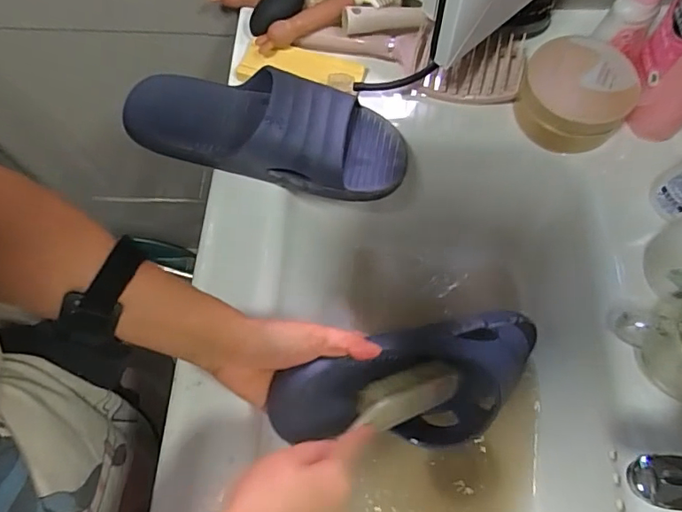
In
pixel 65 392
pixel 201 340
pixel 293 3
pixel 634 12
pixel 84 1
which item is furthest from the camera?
pixel 84 1

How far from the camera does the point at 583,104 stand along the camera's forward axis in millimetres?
462

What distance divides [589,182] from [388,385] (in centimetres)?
31.5

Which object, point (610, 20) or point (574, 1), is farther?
point (574, 1)

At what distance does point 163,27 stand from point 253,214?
1.005ft

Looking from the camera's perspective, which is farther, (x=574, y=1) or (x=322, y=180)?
(x=574, y=1)

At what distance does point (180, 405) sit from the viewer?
420mm

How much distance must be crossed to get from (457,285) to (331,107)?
0.855 ft

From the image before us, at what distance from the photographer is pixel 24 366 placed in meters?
0.364

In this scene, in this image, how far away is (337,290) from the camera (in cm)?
59.7

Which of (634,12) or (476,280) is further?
(476,280)

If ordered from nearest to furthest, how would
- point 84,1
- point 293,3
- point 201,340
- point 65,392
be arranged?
point 201,340 < point 65,392 < point 293,3 < point 84,1

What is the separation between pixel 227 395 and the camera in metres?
0.429

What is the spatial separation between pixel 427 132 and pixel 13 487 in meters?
0.462

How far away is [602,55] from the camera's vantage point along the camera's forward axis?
479 mm

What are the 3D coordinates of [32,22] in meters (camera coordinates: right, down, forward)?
(-0.407, -0.308, 0.651)

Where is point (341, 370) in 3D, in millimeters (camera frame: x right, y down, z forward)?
(0, 90, 387)

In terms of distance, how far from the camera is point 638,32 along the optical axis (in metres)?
0.479

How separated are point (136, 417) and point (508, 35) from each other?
580 millimetres

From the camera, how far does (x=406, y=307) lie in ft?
1.952

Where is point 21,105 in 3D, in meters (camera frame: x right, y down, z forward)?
(-0.473, -0.222, 0.731)

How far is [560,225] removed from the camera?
555 millimetres
